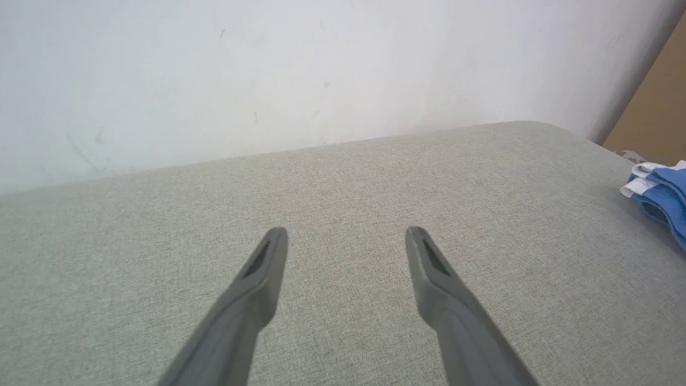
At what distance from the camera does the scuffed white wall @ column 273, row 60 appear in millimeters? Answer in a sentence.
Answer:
From the lens, the scuffed white wall @ column 273, row 60 is about 476 millimeters away.
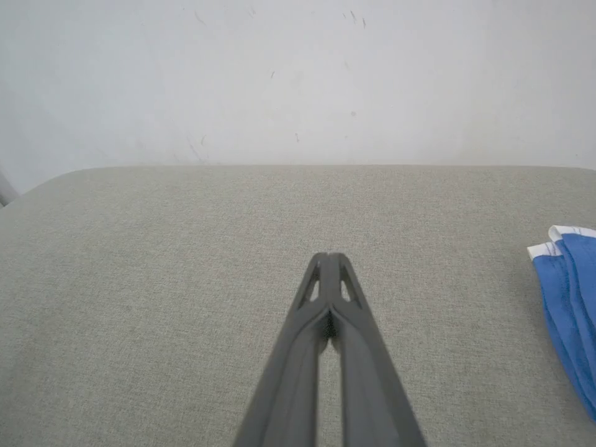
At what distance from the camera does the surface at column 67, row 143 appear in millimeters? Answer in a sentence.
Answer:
From the lens, the surface at column 67, row 143 is about 865 millimeters away.
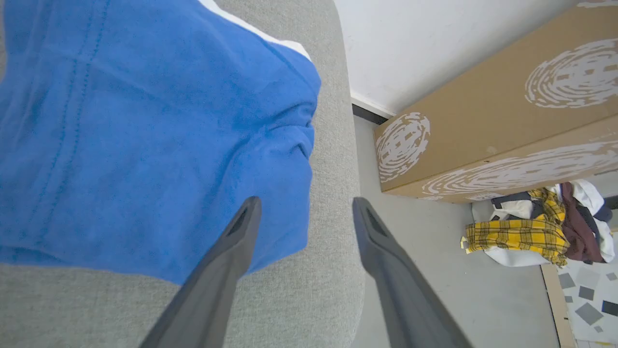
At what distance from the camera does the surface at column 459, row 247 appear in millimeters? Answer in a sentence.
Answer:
From the lens, the surface at column 459, row 247 is about 945 millimeters away.
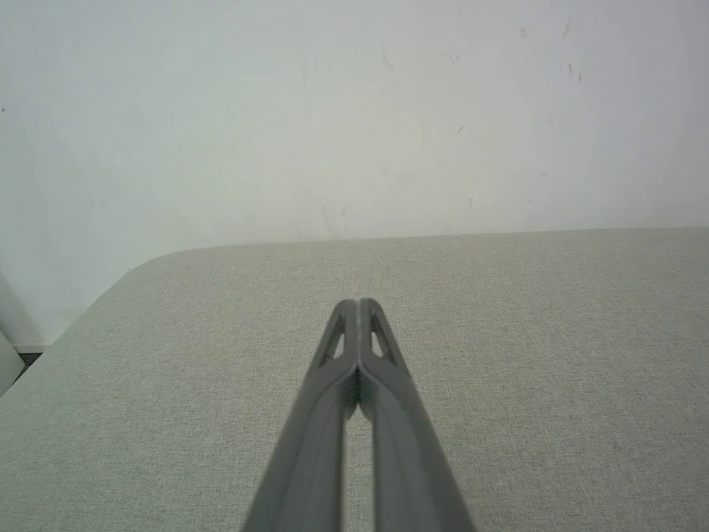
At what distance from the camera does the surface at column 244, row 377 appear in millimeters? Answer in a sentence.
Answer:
From the lens, the surface at column 244, row 377 is about 309 millimeters away.
